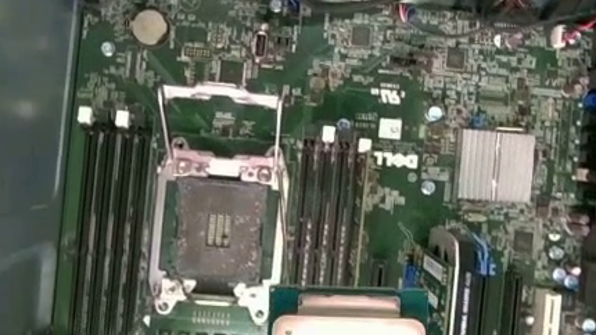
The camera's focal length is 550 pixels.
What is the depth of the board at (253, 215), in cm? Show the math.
Physical span ≈ 30.6 cm
Edges: (65, 202), (579, 239)
Span in the image = sqrt((579 - 65)^2 + (239 - 202)^2) = 515 px
Depth = focal length * physical span / span in the image = 550 * 30.6 / 515 = 32.7 cm
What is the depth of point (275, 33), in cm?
32.4
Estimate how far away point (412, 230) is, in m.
0.327
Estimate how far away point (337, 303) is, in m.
0.153
